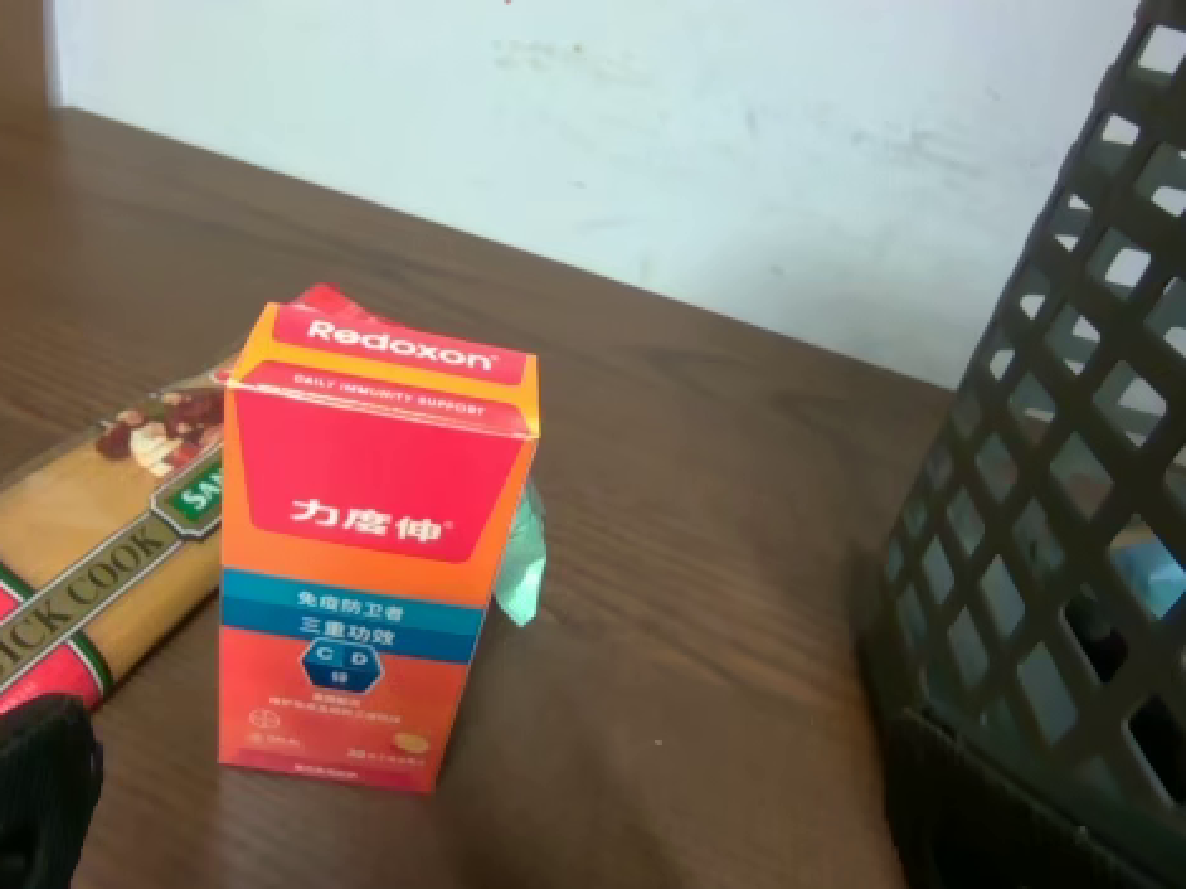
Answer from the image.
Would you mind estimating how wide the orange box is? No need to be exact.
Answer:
The breadth of the orange box is about 7 cm.
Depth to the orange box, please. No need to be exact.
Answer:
Relative to the camera, the orange box sits at a depth of 20 cm.
